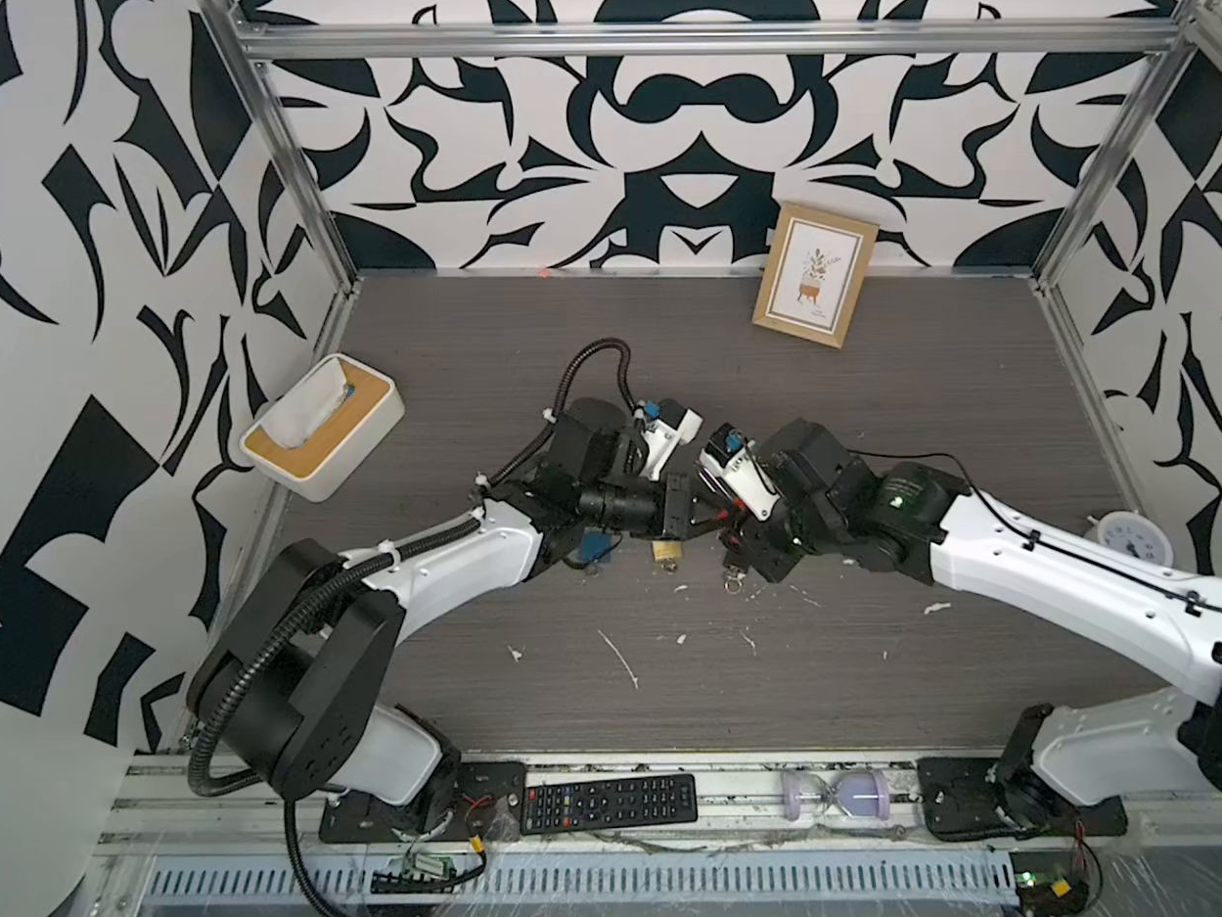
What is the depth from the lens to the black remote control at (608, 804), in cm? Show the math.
Opposite edges: (522, 811), (695, 796)
Real size ≈ 17.3 cm
Size in pixels = √((695 - 522)² + (811 - 796)²) = 174 px
Focal length ≈ 740 px
Distance = focal length × real size / size in pixels = 740 × 17.3 / 174 = 73.6 cm
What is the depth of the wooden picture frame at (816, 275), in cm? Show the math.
Opposite edges: (800, 339), (832, 211)
Real size ≈ 20.1 cm
Size in pixels = √((832 - 800)² + (339 - 211)²) = 132 px
Distance = focal length × real size / size in pixels = 740 × 20.1 / 132 = 112.7 cm
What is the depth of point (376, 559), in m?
0.498
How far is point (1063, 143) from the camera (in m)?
1.116
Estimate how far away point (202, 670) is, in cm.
45.4
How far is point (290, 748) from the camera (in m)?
0.427
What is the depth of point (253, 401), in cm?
102.1
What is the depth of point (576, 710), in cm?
81.5
